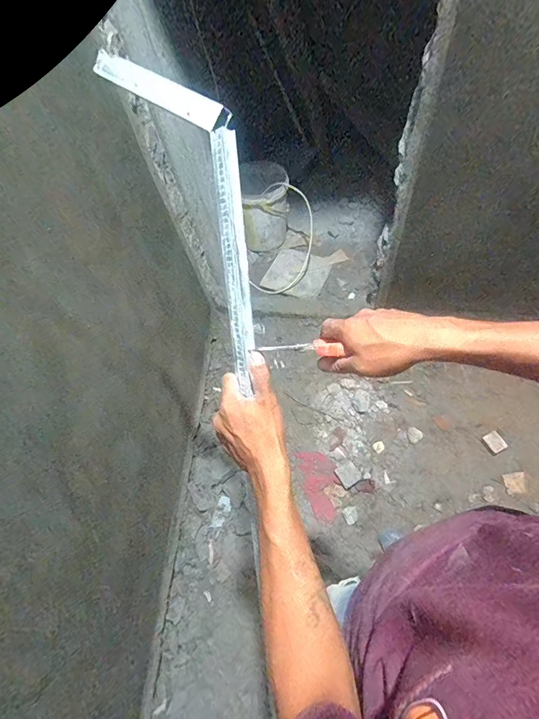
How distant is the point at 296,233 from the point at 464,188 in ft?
4.060

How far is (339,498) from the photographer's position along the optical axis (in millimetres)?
1381

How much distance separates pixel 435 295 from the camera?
4.636 feet

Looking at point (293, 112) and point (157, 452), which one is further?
point (293, 112)

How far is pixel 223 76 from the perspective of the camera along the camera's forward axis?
200.8 centimetres

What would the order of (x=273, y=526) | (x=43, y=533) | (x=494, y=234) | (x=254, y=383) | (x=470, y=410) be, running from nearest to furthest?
(x=273, y=526) → (x=254, y=383) → (x=43, y=533) → (x=494, y=234) → (x=470, y=410)

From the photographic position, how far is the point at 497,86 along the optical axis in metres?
0.798

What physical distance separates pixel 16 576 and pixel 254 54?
2398 mm

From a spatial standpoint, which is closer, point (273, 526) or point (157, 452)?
point (273, 526)

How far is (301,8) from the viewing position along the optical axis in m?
1.714

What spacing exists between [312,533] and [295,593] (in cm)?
108.0

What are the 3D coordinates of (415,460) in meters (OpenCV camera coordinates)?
(0.566, 0.391, 1.417)

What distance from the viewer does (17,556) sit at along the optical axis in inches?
24.85

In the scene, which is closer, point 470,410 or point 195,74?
point 470,410

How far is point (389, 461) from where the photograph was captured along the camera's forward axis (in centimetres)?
142.2

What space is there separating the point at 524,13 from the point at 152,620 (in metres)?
1.753

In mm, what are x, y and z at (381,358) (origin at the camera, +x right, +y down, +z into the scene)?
(112, -1, 365)

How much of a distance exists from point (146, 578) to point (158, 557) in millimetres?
69

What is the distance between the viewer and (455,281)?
52.79 inches

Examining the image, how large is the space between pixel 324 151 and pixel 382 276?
44.36 inches

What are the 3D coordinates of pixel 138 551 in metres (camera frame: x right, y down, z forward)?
(-0.429, 0.629, 1.195)

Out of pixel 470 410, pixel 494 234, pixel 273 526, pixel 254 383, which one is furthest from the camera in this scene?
pixel 470 410

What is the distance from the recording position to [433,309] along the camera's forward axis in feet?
4.769
